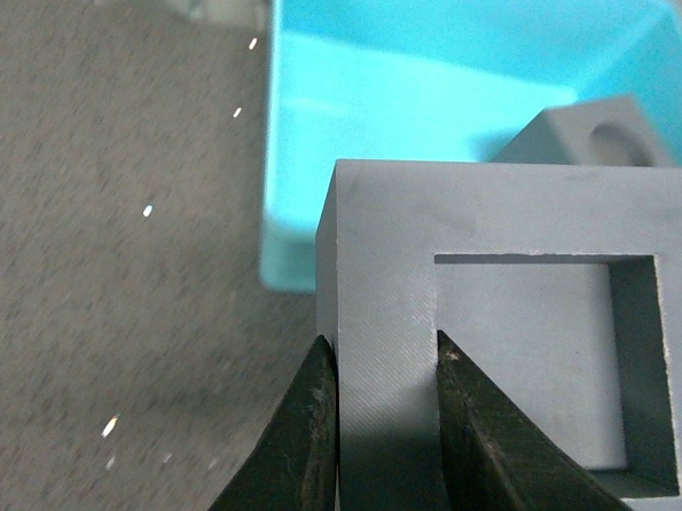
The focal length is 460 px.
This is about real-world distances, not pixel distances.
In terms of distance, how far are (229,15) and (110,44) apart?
96 mm

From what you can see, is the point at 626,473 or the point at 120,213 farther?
the point at 120,213

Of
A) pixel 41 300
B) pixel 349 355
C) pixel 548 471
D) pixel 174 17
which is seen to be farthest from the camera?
pixel 174 17

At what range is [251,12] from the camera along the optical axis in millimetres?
374

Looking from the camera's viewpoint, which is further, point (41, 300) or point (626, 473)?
point (41, 300)

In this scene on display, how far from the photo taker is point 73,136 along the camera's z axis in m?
0.295

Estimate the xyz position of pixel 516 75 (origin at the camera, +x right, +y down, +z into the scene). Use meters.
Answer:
(0.164, -0.169, 0.433)

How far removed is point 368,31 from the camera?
0.380m

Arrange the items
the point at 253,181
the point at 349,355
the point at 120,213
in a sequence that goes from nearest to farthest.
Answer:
the point at 349,355, the point at 120,213, the point at 253,181

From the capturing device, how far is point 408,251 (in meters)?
0.091

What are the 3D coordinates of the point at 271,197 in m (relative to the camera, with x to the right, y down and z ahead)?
(-0.030, -0.025, 0.198)

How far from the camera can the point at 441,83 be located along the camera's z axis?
1.340ft

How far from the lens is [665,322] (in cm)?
9.8

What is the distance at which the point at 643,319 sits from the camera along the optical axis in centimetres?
10.2

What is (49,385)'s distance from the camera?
0.235 m

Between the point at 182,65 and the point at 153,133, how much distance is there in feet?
0.216

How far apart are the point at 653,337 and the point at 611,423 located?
22 millimetres

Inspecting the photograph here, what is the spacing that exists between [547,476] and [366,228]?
52mm

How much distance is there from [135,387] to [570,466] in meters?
0.238

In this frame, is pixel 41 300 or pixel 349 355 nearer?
pixel 349 355

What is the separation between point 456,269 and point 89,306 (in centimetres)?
23.1

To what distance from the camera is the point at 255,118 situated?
340 mm

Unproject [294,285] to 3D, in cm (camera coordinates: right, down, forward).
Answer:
(-2.8, 1.8, 27.5)
